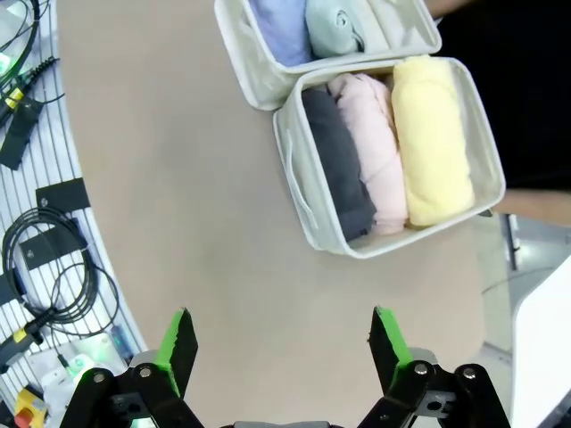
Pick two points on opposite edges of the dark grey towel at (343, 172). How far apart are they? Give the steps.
Physical size ≈ 20.2 cm
Opposite edges: (318, 90), (363, 234)
Size in the image = sqrt((363 - 318)^2 + (234 - 90)^2) = 151 px
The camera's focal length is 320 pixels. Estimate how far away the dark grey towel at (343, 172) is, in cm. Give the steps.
Depth = focal length * physical size / size in the image = 320 * 20.2 / 151 = 42.8 cm
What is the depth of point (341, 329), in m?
0.498
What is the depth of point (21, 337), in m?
0.472
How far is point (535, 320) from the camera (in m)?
0.643
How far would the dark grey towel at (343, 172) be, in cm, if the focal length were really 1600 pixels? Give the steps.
Depth = focal length * physical size / size in the image = 1600 * 20.2 / 151 = 214.0 cm
